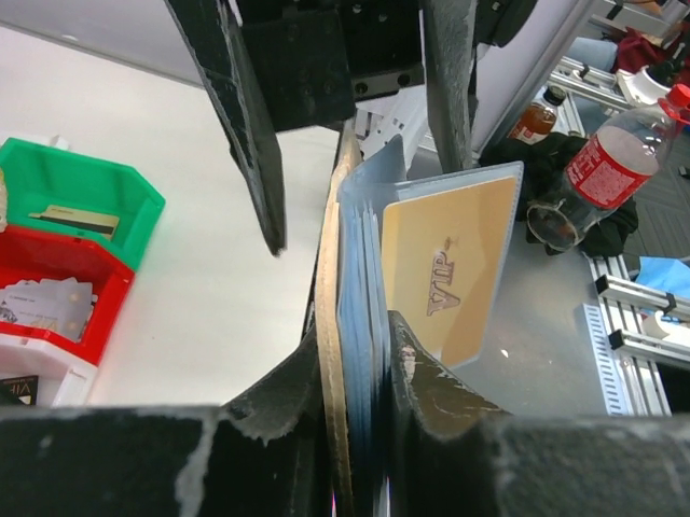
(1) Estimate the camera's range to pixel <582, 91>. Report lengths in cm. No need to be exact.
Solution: Depth: 125 centimeters.
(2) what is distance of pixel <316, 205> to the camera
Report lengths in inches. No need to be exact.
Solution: It's about 30 inches away.
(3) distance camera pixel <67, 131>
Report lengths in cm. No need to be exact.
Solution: That's 70 centimeters.
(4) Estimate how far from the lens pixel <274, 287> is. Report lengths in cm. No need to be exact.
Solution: Looks like 64 centimeters.
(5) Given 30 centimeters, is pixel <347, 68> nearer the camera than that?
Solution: Yep
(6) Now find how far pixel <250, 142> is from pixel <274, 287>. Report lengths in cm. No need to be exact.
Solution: Close to 49 centimeters.
